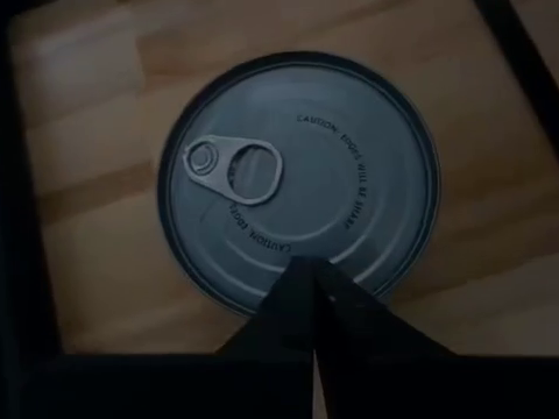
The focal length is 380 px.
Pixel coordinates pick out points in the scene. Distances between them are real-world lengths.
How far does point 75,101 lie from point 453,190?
0.159 metres

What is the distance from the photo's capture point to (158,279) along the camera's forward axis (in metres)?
0.144

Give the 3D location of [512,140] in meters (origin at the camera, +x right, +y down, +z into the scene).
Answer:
(0.085, -0.025, 0.136)

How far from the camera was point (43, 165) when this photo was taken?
0.524 ft

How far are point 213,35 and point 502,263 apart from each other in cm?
14.4

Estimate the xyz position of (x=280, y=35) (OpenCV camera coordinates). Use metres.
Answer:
(0.000, -0.072, 0.156)

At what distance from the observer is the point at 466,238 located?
0.434 ft

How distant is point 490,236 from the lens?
0.431 feet

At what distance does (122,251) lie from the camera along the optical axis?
0.149 metres

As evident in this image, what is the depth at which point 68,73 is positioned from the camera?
0.166m

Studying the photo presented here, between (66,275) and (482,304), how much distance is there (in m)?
0.156

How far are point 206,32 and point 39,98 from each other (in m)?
0.080

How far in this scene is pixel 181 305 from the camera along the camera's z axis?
0.460 feet

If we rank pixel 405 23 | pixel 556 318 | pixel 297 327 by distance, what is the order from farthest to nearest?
1. pixel 405 23
2. pixel 556 318
3. pixel 297 327

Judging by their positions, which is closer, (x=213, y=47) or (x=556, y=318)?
(x=556, y=318)

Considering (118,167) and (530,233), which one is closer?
(530,233)

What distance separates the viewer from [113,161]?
0.156m
